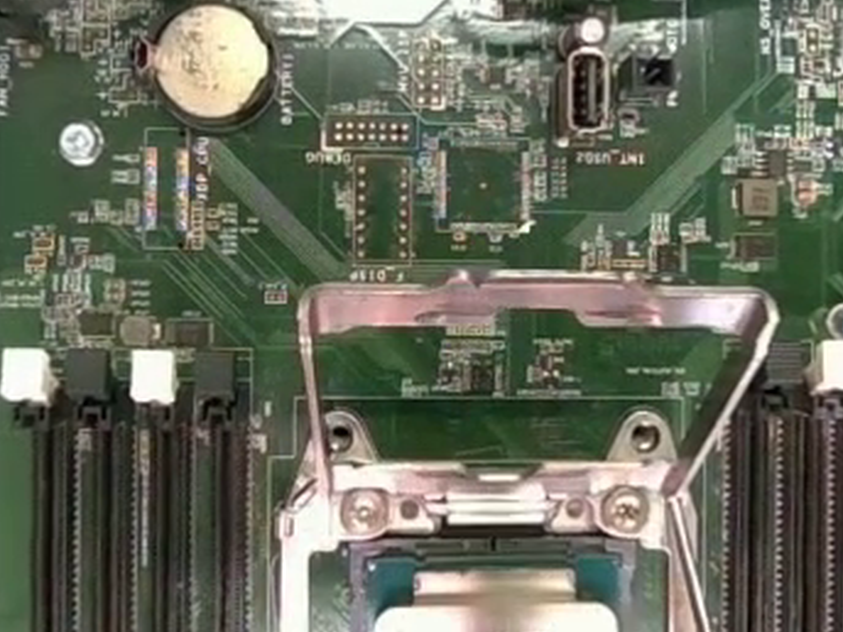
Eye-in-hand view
- What depth would a depth sensor at the camera report for the cpu at (444, 620)? Report lengths in mm.
- About 168 mm.
- What does the coin battery at (211, 62) measure across? Report lengths in mm.
- About 21 mm.
